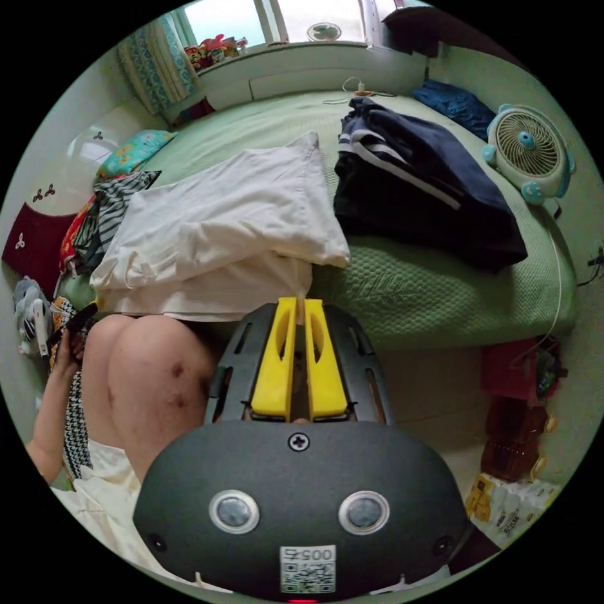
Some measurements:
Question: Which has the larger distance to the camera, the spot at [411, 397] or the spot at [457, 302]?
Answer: The spot at [411, 397]

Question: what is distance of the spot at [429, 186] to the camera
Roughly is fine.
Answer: 14 centimetres

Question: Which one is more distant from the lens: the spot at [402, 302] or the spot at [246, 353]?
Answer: The spot at [402, 302]

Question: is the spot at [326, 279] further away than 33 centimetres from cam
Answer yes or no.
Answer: No

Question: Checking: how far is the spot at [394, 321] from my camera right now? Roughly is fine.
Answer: 18 centimetres

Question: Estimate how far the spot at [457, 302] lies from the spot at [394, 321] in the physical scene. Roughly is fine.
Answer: 8 centimetres

